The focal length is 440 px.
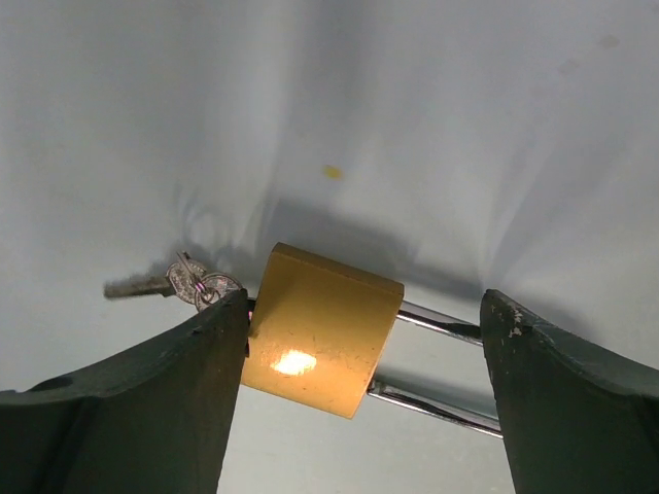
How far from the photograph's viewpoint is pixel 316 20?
0.412 feet

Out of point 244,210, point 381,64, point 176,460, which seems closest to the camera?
point 176,460

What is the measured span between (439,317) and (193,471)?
0.304 ft

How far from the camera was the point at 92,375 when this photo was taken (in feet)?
0.279

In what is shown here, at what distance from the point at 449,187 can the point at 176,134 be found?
89 mm

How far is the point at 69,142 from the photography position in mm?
154

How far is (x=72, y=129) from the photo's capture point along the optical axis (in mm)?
152

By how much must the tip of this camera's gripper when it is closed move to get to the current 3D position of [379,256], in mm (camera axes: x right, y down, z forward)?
(4, -16, 3)

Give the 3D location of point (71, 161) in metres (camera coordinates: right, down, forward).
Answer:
(-0.086, -0.029, 0.156)

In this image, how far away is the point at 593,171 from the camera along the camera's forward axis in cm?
12.8

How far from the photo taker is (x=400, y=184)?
0.460ft

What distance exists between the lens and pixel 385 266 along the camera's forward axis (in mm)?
152

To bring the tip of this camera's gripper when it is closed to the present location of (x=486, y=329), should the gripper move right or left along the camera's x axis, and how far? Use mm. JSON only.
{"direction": "right", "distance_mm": 38}

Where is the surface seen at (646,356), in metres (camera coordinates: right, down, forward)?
(0.115, 0.040, 0.149)

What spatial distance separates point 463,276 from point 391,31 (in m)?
0.081

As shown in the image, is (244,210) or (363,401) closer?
(244,210)

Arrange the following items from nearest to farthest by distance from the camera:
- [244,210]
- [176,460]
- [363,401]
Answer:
1. [176,460]
2. [244,210]
3. [363,401]

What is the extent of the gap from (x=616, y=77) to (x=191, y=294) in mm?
155

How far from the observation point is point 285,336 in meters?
0.147

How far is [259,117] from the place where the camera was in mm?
139

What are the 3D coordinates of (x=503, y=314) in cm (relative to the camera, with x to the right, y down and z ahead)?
(4.9, 1.9, 12.1)

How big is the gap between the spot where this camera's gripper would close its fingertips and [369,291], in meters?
0.008

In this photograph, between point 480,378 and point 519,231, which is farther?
point 480,378

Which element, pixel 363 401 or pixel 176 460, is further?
pixel 363 401

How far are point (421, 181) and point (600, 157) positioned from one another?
5.5 cm

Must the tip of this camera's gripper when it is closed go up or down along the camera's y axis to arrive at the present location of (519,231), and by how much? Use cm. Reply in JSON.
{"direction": "up", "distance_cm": 2.4}

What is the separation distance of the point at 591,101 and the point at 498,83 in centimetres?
2.7
